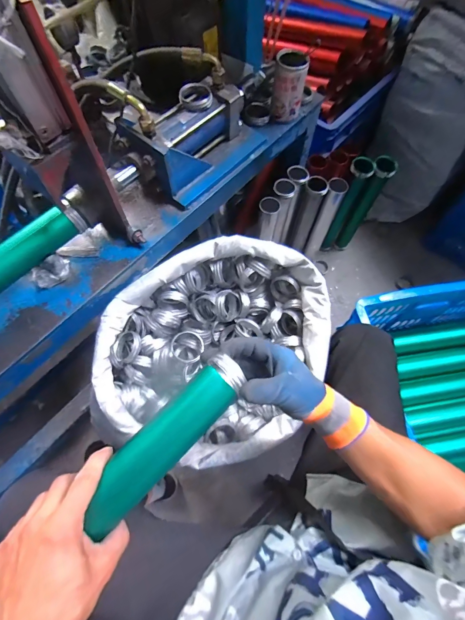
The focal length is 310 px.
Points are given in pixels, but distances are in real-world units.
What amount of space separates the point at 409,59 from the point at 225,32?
59.0cm

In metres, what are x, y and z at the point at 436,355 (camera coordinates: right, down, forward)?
(0.547, 0.122, 0.827)

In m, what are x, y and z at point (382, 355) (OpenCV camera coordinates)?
(0.249, 0.075, 0.510)

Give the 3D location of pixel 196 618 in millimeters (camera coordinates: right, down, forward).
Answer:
(-44, 381, 380)

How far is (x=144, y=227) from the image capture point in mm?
554

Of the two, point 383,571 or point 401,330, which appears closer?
point 383,571

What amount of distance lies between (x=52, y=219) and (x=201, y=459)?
43.8 centimetres

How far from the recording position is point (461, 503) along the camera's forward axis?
0.326m

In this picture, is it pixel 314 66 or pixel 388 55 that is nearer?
pixel 314 66

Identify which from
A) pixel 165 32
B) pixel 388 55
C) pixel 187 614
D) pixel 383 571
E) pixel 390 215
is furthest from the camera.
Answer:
pixel 390 215

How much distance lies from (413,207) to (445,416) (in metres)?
0.696

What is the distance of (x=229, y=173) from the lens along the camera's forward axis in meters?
0.611

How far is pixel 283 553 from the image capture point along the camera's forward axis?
40.7cm

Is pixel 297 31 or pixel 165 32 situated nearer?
pixel 165 32

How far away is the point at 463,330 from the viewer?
79.7 centimetres

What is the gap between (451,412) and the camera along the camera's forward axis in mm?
814

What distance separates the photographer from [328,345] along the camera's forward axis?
524 mm

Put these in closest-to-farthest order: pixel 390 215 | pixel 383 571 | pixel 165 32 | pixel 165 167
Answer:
pixel 383 571 → pixel 165 167 → pixel 165 32 → pixel 390 215

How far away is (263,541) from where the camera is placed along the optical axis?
41.8cm

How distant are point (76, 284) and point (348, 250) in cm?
94.4

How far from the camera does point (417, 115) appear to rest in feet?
3.019

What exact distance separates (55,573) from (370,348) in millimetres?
473

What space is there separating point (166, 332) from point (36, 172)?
31.9 centimetres
